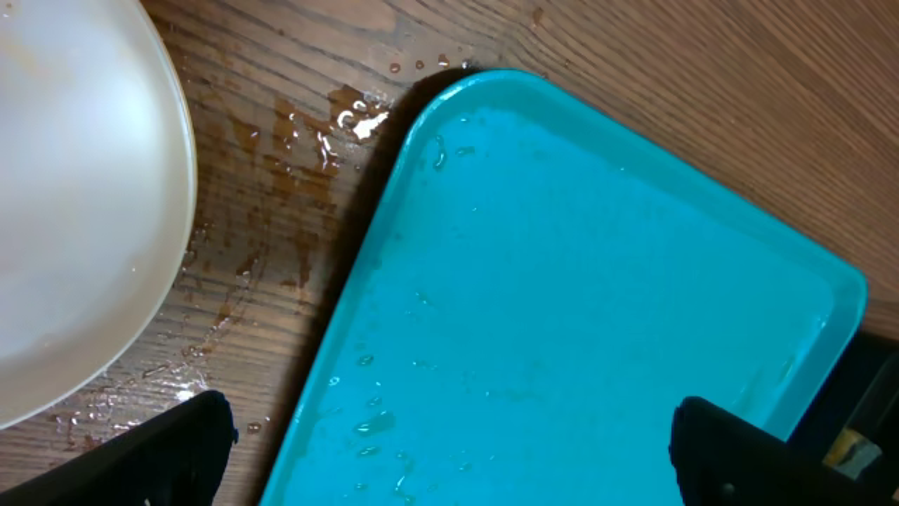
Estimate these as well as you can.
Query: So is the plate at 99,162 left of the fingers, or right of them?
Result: left
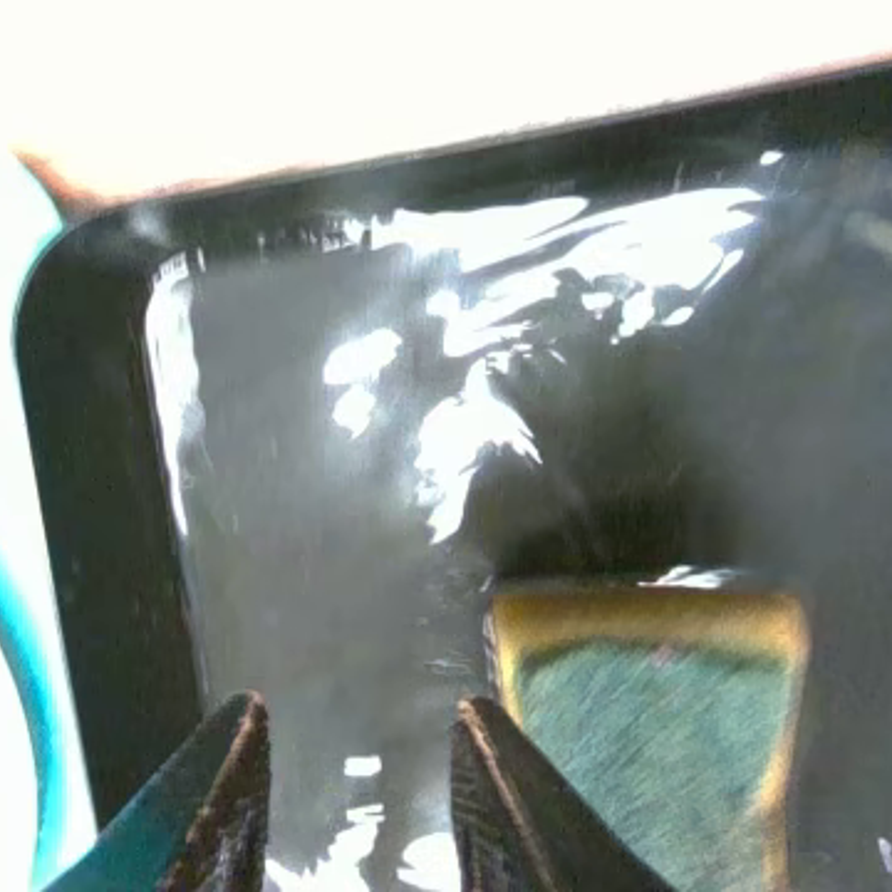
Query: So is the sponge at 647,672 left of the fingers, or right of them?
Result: right
